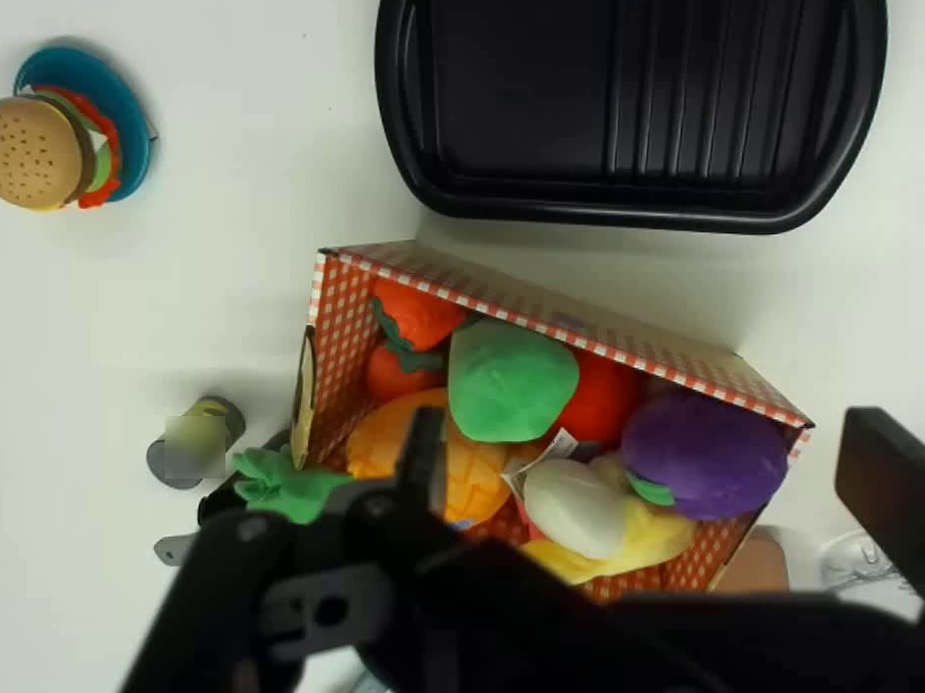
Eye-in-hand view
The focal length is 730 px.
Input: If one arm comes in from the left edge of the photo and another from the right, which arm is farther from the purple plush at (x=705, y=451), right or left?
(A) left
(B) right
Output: A
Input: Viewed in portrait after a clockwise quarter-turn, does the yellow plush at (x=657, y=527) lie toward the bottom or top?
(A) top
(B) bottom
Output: B
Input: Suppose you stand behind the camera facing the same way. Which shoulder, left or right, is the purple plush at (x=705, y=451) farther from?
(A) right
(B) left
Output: B
